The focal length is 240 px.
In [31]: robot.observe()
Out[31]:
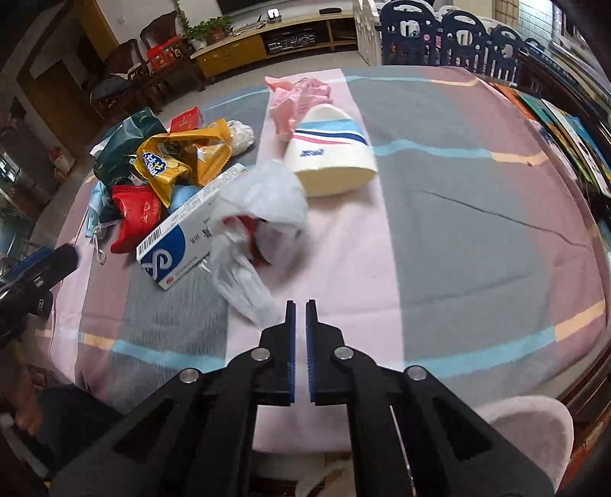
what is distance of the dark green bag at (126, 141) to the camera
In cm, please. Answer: 29.6
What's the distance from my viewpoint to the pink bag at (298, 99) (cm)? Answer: 20.9
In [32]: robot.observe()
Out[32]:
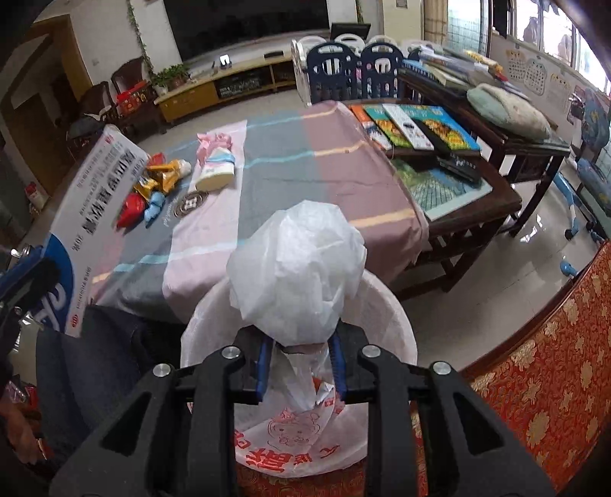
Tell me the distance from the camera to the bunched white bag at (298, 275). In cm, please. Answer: 8.1
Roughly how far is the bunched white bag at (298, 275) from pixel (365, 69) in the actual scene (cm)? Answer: 177.4
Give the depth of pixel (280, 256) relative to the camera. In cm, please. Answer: 8.4
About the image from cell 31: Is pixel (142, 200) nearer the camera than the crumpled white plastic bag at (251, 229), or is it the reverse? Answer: crumpled white plastic bag at (251, 229)
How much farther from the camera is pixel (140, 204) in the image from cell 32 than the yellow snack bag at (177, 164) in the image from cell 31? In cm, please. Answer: 21.5
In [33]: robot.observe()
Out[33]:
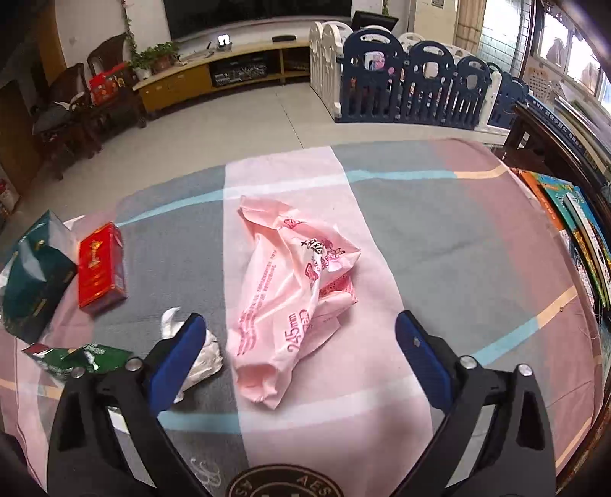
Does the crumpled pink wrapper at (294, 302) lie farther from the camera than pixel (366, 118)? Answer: no
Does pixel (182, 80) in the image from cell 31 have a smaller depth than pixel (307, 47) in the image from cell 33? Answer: no
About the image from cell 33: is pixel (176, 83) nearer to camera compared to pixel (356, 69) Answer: no
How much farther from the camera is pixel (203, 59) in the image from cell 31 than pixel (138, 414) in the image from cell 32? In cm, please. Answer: 140.5
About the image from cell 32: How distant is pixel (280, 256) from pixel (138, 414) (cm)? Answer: 7.5
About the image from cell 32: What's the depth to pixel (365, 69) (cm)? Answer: 125.0
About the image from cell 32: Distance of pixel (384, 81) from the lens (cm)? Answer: 132.9
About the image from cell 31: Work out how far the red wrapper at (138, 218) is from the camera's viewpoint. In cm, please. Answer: 21.1
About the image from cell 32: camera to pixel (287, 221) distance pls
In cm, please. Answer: 9.3
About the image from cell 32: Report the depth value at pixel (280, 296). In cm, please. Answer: 8.1
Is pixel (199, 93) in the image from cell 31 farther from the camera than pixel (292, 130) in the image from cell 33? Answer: yes
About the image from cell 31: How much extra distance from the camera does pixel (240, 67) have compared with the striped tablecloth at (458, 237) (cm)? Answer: 153.1
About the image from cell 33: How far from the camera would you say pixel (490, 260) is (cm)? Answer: 17.7
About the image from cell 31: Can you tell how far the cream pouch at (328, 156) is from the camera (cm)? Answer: 18.3
